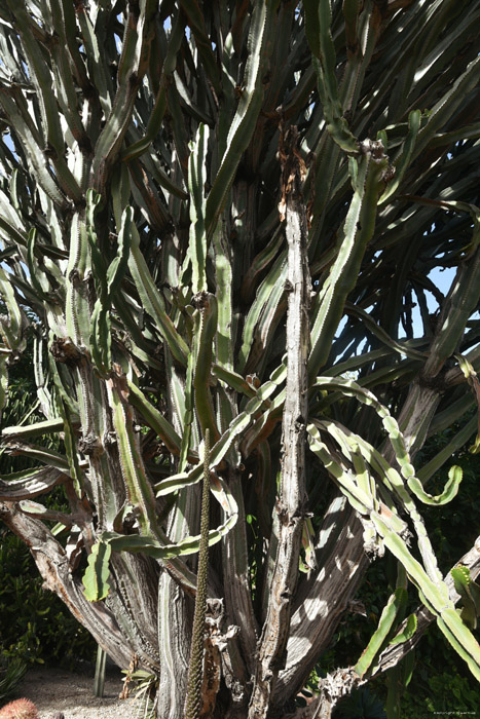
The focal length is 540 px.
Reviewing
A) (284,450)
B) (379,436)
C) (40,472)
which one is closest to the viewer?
(284,450)

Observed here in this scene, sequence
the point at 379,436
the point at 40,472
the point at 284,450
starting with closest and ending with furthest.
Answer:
the point at 284,450
the point at 40,472
the point at 379,436

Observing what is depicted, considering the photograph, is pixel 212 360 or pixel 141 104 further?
pixel 141 104

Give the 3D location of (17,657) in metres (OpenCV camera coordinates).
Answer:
(-1.45, 1.95, 3.52)

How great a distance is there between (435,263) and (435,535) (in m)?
1.70

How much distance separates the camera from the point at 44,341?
7.47 feet

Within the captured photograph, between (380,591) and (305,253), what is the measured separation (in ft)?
7.69

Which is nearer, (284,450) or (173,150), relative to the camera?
(284,450)

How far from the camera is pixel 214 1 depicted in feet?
6.08

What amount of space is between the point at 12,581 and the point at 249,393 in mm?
3342

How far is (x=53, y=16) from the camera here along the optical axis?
5.03ft

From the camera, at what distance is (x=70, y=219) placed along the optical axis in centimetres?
165

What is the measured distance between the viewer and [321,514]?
3121mm

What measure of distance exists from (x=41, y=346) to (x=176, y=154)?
969 millimetres

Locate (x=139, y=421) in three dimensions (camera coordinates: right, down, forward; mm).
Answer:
(-318, 197, 1704)

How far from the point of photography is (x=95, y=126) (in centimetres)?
171

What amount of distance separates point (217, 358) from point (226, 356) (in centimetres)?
3

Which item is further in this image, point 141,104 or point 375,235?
point 141,104

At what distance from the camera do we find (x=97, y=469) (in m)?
1.37

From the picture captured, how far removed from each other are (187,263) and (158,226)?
0.37 metres

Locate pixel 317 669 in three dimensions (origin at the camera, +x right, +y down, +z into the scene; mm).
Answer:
(383, 1540, 2680)

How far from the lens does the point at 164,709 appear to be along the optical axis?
135cm

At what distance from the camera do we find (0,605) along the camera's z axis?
3.76 meters
